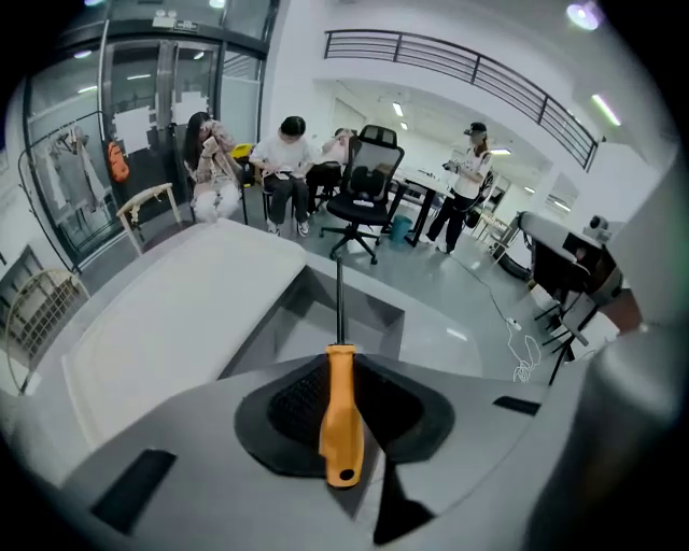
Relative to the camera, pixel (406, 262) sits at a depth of 163.8 cm.
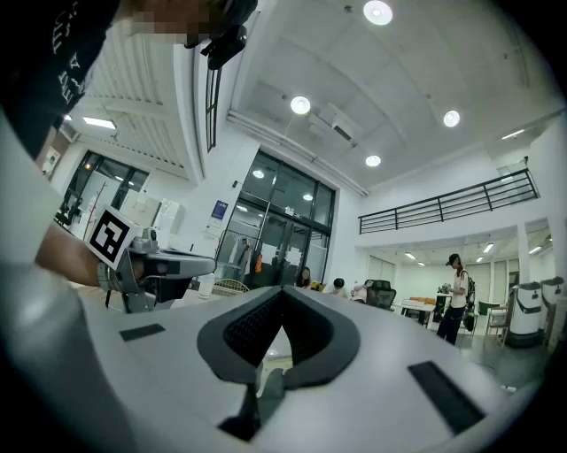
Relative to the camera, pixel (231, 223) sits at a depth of 347.2 cm.
